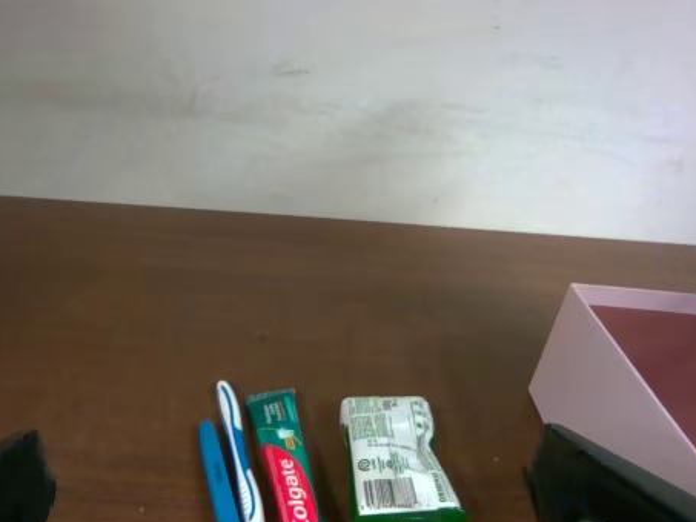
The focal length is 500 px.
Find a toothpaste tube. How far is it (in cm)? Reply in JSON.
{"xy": [271, 406], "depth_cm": 32.7}
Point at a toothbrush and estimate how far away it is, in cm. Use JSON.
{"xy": [251, 501], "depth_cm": 26.3}
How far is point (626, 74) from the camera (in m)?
0.530
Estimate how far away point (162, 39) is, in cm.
54.4
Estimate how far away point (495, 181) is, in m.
0.598
